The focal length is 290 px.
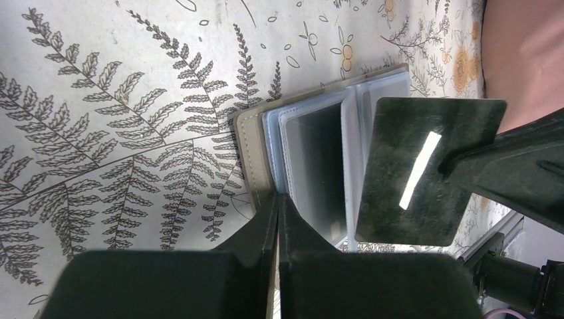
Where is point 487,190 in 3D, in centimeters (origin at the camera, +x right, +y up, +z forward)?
(9.4, -1.3, 13.1)

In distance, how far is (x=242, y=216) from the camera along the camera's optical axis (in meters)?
0.143

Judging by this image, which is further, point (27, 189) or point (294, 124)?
point (294, 124)

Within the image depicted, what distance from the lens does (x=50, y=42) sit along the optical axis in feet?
0.290

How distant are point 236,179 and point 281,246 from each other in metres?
0.062

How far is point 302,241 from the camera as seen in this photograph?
0.084 meters

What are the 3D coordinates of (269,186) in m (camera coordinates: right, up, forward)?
(-0.007, -0.012, 0.148)

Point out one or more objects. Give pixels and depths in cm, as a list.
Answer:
- open card holder [253,153]: 13.9 cm
- dark card [425,169]: 13.6 cm

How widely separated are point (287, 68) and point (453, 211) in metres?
0.113

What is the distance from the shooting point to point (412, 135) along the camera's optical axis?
129mm

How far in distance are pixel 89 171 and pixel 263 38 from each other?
0.095 meters

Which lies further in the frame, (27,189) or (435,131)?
(435,131)

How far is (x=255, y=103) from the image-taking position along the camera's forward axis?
0.140 meters

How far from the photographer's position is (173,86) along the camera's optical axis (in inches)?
4.50

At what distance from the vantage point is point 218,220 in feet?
0.443

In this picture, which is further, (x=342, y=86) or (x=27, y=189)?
(x=342, y=86)

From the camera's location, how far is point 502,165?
0.407ft
